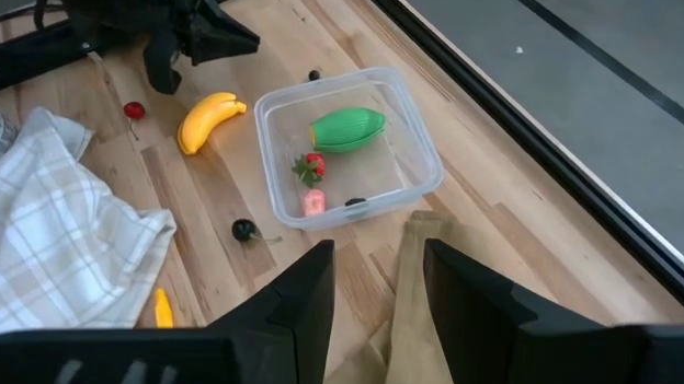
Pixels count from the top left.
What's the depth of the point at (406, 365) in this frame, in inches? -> Roughly 12.8 in
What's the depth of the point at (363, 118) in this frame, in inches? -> Roughly 16.1 in
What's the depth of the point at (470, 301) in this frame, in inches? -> Roughly 2.9 in
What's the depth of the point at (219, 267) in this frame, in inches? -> Roughly 15.0 in
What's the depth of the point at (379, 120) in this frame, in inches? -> Roughly 16.5 in
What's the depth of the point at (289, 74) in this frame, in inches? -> Roughly 19.8 in
